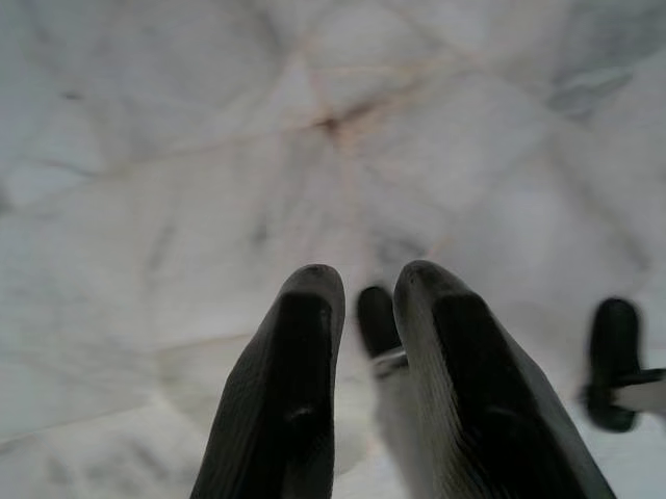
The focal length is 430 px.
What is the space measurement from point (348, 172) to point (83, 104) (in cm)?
52.8

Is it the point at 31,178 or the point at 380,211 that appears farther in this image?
the point at 31,178

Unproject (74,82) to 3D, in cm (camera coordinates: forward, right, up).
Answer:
(80.3, -49.8, 31.9)

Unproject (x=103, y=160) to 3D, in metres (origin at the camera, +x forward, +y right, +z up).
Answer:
(0.791, -0.435, 0.167)

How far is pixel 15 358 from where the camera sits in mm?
792

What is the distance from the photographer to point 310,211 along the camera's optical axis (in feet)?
2.335

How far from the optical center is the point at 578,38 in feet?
2.534

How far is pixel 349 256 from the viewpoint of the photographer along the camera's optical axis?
0.698 metres

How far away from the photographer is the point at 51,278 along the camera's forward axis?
2.597 ft

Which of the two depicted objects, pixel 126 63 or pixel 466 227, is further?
pixel 126 63

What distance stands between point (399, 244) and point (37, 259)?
2.213 ft

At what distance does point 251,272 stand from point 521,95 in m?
0.573

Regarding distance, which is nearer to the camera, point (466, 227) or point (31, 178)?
point (466, 227)

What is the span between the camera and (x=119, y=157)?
2.584 ft

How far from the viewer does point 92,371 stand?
2.530 ft

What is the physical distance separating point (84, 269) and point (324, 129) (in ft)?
1.681

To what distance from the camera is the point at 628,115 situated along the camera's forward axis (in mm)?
752

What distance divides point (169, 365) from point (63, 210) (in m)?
0.358

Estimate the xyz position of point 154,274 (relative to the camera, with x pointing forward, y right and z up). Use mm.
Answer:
(762, -326, -46)

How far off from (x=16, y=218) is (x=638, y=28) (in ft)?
3.989

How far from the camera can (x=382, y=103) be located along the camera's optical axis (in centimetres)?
72.0
